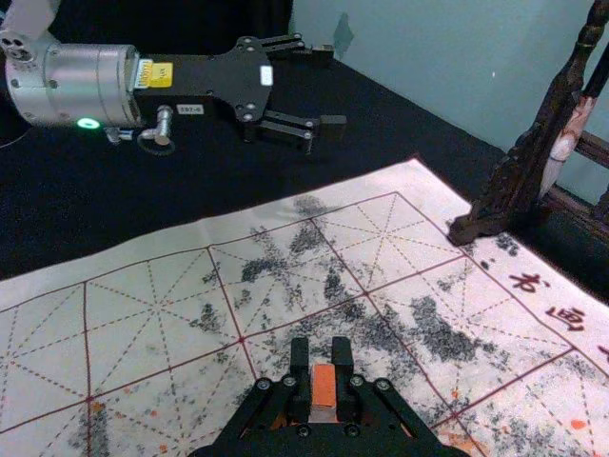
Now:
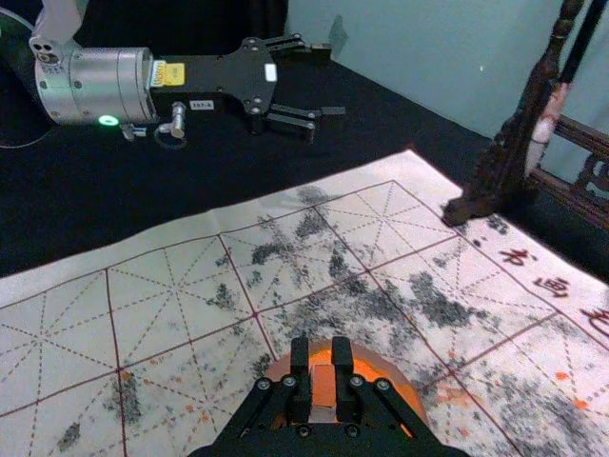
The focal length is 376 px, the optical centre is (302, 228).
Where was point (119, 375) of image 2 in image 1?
[89, 406]
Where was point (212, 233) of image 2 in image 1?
[201, 246]
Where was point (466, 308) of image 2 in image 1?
[472, 340]
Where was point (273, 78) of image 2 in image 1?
[269, 82]
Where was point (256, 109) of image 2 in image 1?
[248, 116]
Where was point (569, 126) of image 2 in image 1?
[591, 143]
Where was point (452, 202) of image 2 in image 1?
[459, 219]
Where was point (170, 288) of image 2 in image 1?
[152, 307]
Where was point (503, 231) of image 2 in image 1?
[514, 253]
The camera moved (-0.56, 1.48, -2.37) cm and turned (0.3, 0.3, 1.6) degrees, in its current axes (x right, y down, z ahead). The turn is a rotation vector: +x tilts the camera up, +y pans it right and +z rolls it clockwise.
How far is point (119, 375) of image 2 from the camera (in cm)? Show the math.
In image 1: (89, 406)
Lens distortion: small
Without the rotation = (89, 406) rotated by (-0.3, -0.3, -1.6) degrees = (91, 415)
Disparity in y = 415 - 375 = 40 px
Pixels from centre = 415 - 228 = 187 px
Depth = (focal length * move down - pixels from centre * move ahead) / disparity = (376 * 1.48 - 187 * (-2.37)) / 40 = (556.48 - (-443.19)) / 40 = 999.67 / 40 = 25.0 cm
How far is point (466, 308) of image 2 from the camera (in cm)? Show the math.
In image 1: (472, 340)
Lens distortion: small
Without the rotation = (472, 340) rotated by (-0.3, -0.3, -1.6) degrees = (473, 337)
Disparity in y = 337 - 308 = 29 px
Pixels from centre = 337 - 228 = 109 px
Depth = (focal length * move down - pixels from centre * move ahead) / disparity = (376 * 1.48 - 109 * (-2.37)) / 29 = (556.48 - (-258.33)) / 29 = 814.81 / 29 = 28.1 cm
